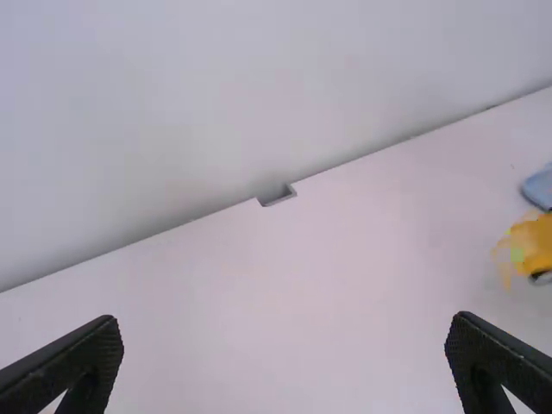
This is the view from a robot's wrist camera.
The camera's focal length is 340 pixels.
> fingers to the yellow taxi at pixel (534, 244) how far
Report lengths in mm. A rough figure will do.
Distance from the fingertips to the yellow taxi at pixel (534, 244): 335 millimetres.
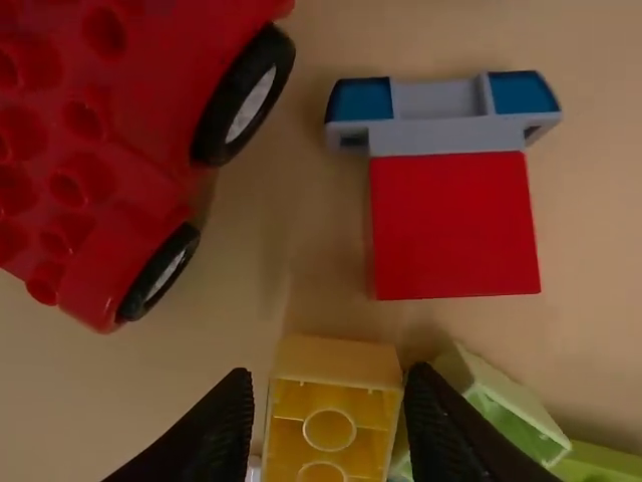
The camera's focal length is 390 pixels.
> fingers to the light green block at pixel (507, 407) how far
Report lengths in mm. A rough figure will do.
Distance from the fingertips to the light green block at pixel (507, 407): 41 millimetres.
